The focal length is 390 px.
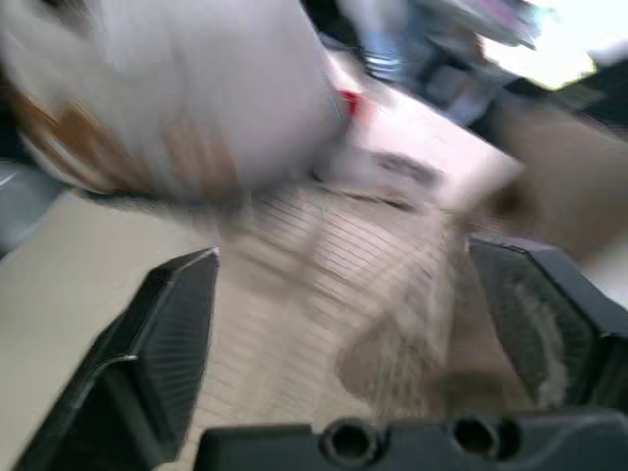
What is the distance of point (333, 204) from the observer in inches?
19.00

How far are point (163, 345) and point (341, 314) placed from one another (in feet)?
1.152

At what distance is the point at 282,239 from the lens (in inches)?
16.65

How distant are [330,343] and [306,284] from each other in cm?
6.6

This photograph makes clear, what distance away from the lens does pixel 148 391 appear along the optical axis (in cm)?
6.4

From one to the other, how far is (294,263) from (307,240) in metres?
0.035

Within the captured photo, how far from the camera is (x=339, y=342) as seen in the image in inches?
15.38

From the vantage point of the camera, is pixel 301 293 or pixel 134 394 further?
pixel 301 293

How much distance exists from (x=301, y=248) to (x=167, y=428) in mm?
360

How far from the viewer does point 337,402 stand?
359mm

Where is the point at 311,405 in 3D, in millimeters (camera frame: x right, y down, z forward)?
(-3, 156, 349)

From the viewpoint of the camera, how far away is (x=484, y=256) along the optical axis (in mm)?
97

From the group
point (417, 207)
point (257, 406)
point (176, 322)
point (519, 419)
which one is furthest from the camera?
point (417, 207)

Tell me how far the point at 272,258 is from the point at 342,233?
102 mm

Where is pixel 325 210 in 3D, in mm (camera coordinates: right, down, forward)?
(13, -30, 472)

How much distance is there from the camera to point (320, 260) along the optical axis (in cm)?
43.0

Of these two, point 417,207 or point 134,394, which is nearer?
point 134,394

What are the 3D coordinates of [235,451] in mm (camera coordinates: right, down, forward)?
(-10, 28, 49)

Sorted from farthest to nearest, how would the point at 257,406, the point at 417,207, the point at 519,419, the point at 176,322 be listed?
the point at 417,207, the point at 257,406, the point at 176,322, the point at 519,419

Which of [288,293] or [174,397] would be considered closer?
[174,397]

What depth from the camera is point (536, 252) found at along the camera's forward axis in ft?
0.259

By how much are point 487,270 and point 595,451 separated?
5.3cm

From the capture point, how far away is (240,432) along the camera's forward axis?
51 millimetres
